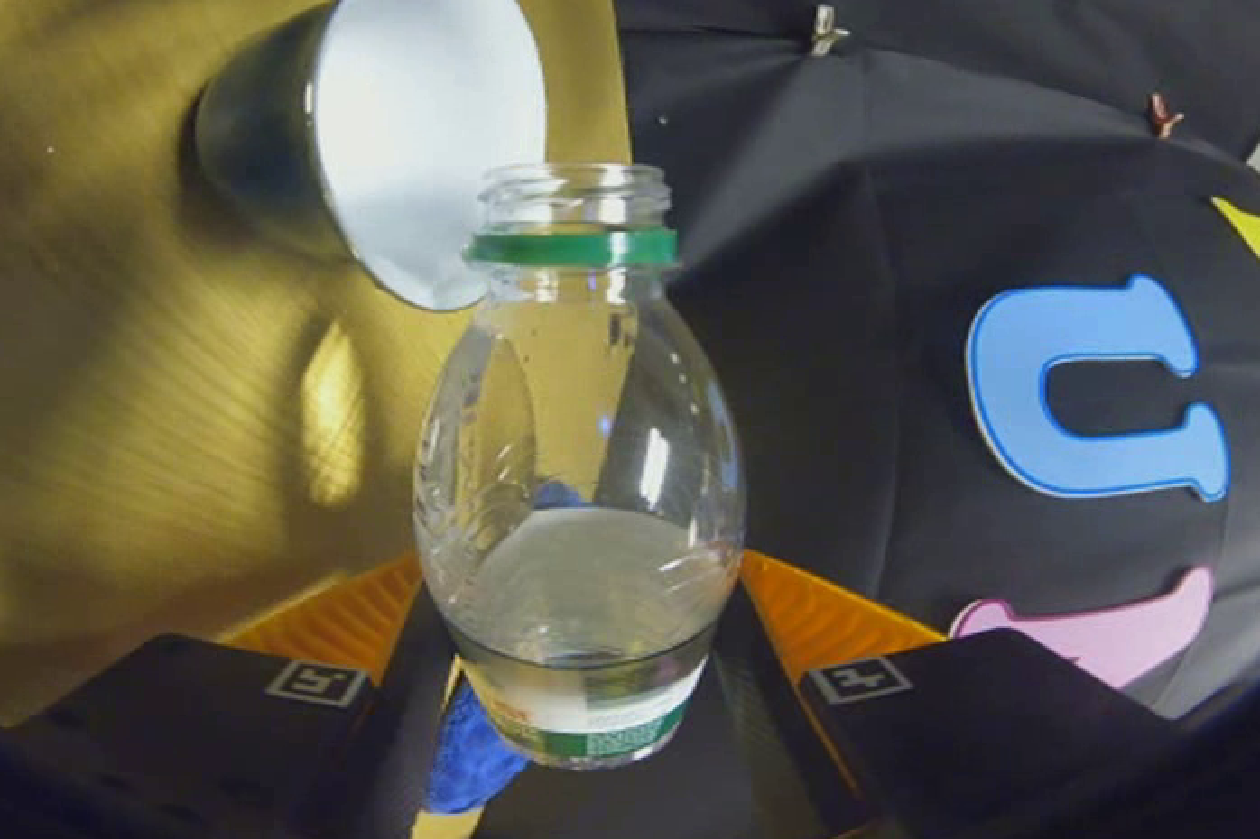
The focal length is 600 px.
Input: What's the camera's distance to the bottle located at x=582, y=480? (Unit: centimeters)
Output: 9cm
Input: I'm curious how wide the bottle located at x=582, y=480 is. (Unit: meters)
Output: 0.06m
